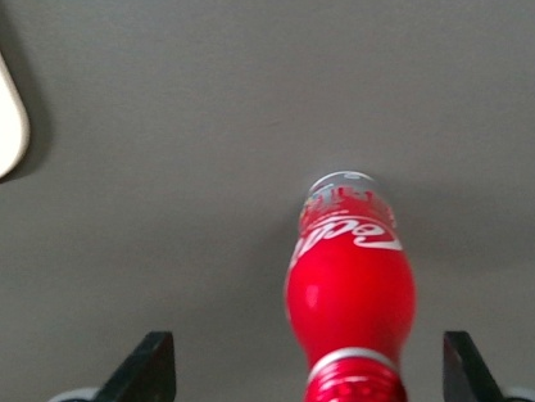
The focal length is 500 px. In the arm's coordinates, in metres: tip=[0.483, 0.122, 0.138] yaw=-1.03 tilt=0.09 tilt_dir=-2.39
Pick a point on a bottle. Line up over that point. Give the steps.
Bottle: pixel (349, 283)
Where the gripper would land: (303, 344)
Error right in the image ≈ 0.016 m
Error up in the image ≈ 0.016 m
Image right, in the arm's axes = (cos(yaw), sin(yaw)) = (cos(-1.03), sin(-1.03)) = (0.515, -0.857)
Image up, in the arm's axes = (-sin(yaw), cos(yaw)) = (0.857, 0.515)
Move = error right × image right + error up × image up = 0.016 × (0.515, -0.857) + 0.016 × (0.857, 0.515) = (0.022, -0.005) m
Target = tip + move = (0.483, 0.122) + (0.022, -0.005) = (0.505, 0.117) m
Length of the move = √(0.022² + (-0.005)²) = 0.023 m
Lined up before moving (within 0.02 m)? 0.023 ≥ 0.02, so no
